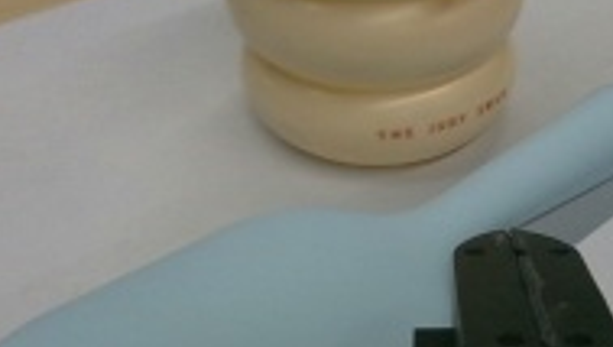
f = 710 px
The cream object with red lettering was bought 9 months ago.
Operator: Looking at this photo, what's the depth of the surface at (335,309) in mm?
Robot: About 172 millimeters.
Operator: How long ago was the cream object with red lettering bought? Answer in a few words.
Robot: 9 months ago
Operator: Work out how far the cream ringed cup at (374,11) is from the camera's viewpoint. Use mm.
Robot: About 211 millimeters.
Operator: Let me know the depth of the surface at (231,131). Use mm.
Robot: About 284 millimeters.
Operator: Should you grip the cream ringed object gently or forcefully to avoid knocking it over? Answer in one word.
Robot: Gently
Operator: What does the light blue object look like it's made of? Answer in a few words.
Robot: Smooth plastic or silicone
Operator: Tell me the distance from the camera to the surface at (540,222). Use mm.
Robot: About 230 millimeters.
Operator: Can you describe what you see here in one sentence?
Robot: A rounded cream object with small red lettering near its base stands on a pale surface, behind a smooth light blue object and a dark gripper finger.
